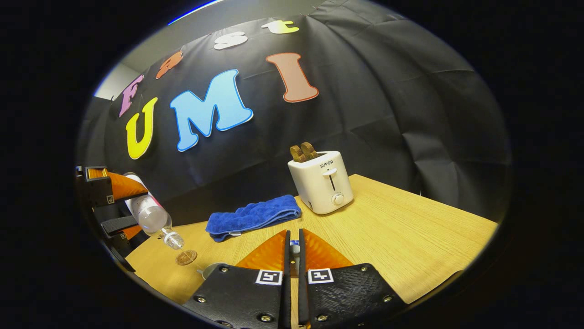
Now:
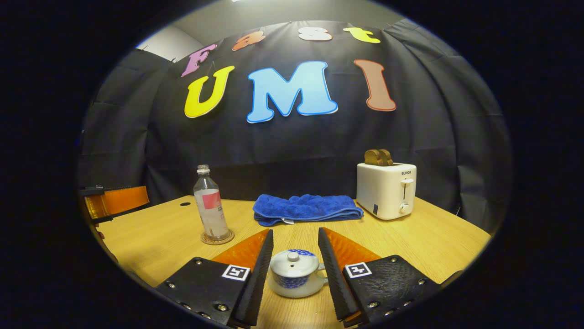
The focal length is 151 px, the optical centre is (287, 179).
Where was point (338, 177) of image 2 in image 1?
[275, 179]
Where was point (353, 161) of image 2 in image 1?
[285, 159]
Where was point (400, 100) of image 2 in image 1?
[323, 84]
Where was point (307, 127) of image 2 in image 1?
[231, 140]
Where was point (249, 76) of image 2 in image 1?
[171, 105]
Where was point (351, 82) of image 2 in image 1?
[265, 81]
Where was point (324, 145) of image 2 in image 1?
[251, 153]
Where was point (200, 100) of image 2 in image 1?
[138, 140]
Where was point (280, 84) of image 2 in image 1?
[197, 105]
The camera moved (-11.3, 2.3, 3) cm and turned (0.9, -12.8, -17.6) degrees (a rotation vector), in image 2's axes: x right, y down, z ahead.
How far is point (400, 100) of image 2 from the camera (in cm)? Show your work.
Match in image 1: (323, 84)
Lens distortion: too large to triangulate
Depth by eye: about 45.2 cm
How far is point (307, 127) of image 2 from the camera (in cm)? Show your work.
Match in image 1: (231, 140)
Lens distortion: too large to triangulate
Depth by eye: about 53.3 cm
